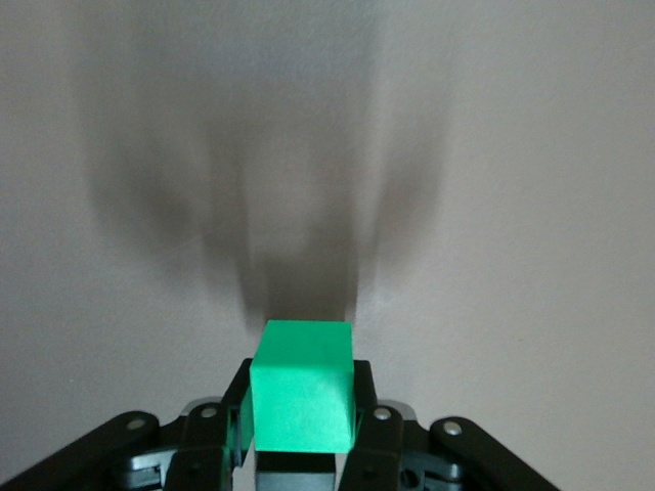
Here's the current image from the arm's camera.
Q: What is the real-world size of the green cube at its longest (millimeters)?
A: 47
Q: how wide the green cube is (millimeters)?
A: 32
